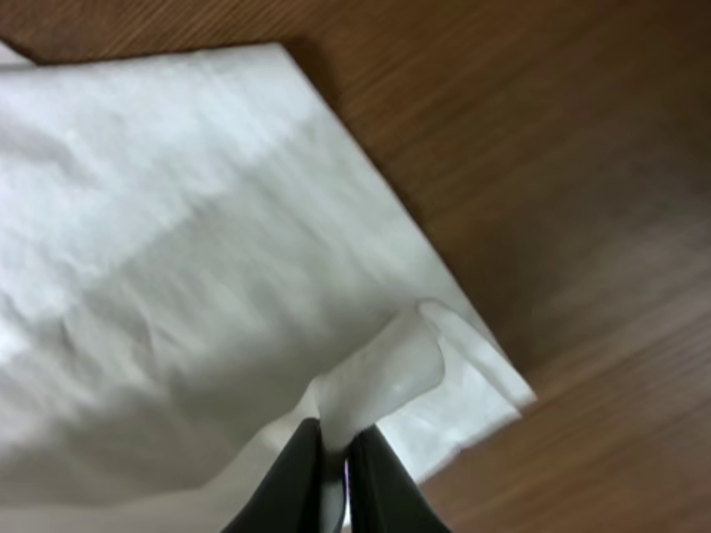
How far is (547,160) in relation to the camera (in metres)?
0.180

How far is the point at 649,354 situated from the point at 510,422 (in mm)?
61

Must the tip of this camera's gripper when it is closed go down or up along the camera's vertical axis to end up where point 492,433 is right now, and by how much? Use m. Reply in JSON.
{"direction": "down", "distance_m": 0.036}

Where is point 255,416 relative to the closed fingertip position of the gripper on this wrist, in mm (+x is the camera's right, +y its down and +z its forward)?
(-41, 32, 116)

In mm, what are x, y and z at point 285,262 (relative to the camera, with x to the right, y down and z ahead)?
(-29, -1, 193)

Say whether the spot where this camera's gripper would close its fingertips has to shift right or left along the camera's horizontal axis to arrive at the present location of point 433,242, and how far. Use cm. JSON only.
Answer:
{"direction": "right", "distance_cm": 3.4}

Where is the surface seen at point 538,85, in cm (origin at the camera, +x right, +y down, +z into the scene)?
(6.5, -6.5, 17.3)

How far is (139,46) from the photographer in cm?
17.6

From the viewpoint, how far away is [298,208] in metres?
0.187

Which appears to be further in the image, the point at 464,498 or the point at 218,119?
the point at 464,498

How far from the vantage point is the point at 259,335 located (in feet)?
0.659

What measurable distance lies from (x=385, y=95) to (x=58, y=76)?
0.412 feet

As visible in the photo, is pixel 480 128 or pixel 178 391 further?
pixel 178 391

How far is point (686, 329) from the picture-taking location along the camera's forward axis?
0.630 feet

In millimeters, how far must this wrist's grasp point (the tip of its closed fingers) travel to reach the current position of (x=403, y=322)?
103

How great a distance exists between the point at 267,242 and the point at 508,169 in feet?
0.317

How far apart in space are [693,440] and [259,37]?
0.237m

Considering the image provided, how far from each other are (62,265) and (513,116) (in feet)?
0.625

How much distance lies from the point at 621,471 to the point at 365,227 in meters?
0.152

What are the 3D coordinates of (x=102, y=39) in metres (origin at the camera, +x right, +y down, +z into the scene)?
(-0.095, -0.086, 0.176)

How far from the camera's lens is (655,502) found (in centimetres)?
21.1

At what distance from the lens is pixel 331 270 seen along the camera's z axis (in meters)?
0.193

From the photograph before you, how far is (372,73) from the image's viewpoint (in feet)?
0.574

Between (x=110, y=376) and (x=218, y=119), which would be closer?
(x=218, y=119)

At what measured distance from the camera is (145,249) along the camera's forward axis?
0.194 meters
